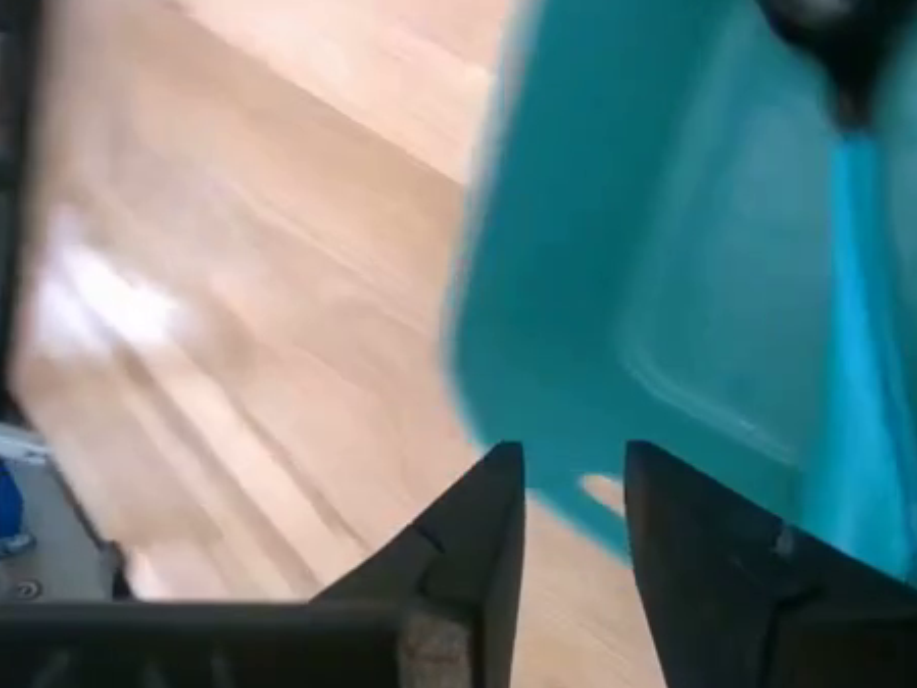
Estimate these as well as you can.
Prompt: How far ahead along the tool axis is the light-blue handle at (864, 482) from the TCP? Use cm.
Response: 5.4 centimetres

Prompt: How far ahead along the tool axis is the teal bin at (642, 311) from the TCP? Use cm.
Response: 12.3 centimetres

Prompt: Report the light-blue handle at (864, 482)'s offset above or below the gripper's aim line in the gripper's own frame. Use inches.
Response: down by 1.4 inches

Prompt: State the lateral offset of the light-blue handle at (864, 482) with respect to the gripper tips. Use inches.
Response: right by 3.3 inches

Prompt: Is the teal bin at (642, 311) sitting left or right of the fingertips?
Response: right

